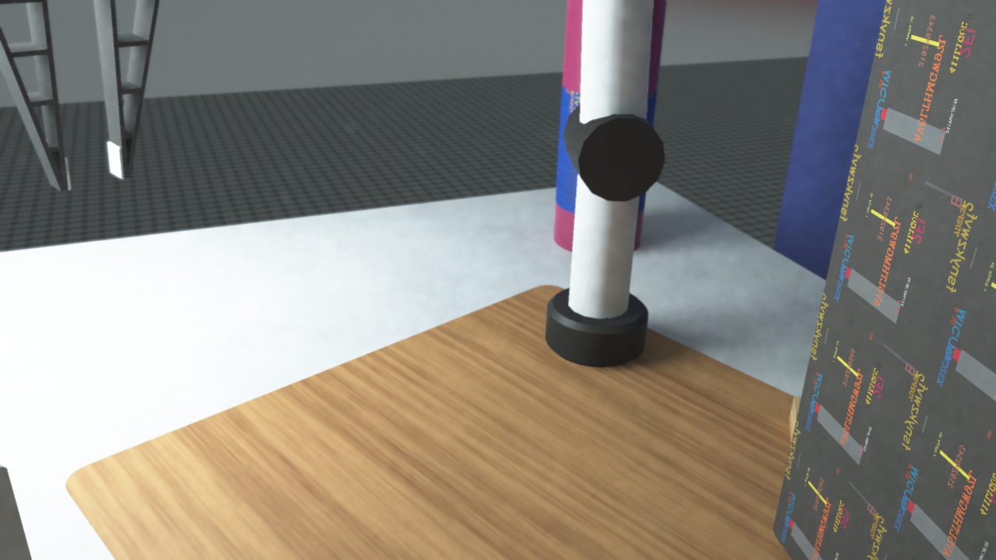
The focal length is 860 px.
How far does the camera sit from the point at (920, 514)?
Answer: 35.9 cm.
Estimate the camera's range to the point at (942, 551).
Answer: 34.7 cm.
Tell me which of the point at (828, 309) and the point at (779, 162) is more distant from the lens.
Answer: The point at (779, 162).
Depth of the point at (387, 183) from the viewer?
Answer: 337.8 cm.
